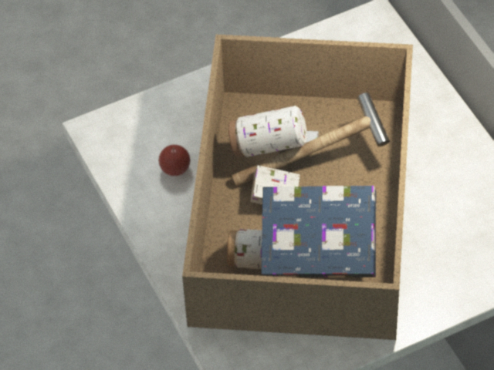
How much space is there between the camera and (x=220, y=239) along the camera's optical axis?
3.79m

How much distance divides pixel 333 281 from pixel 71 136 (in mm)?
740

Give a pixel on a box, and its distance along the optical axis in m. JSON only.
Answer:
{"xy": [319, 231], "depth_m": 3.618}

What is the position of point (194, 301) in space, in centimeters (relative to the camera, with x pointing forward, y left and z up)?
(359.4, 9.9, -21.9)

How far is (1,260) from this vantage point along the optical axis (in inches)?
192.76

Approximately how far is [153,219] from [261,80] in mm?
388

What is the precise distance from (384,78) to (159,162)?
49.4 cm

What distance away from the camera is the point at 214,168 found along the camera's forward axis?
389.5 cm

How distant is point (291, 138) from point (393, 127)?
0.27m

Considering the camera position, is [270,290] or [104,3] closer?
[270,290]

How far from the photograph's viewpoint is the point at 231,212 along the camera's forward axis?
3826 millimetres

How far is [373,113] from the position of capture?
382.2 centimetres

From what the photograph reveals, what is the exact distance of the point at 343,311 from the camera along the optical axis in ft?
11.72

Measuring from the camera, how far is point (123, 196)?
12.671 ft

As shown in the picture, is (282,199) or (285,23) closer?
(282,199)

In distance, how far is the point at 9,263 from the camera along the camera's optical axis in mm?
4891

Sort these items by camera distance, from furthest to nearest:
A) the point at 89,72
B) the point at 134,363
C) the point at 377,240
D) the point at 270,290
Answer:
the point at 89,72
the point at 134,363
the point at 377,240
the point at 270,290

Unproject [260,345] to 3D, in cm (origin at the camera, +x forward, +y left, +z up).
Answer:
(363.5, -2.6, -30.5)
